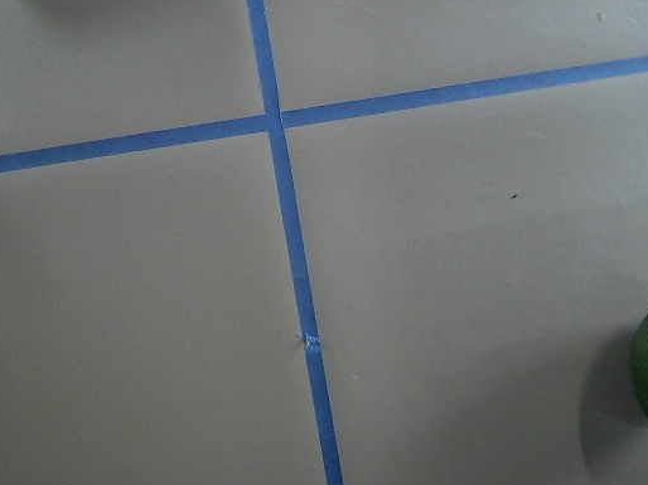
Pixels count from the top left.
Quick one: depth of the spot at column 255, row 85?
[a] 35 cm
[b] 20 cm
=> a
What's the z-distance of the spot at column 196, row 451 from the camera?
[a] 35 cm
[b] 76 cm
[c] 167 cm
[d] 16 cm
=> a
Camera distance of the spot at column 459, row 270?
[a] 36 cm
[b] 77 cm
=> a
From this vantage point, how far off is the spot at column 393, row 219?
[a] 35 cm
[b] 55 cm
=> a
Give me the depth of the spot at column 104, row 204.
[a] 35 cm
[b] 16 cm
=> a
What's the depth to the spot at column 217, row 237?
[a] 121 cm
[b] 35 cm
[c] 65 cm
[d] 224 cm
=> b
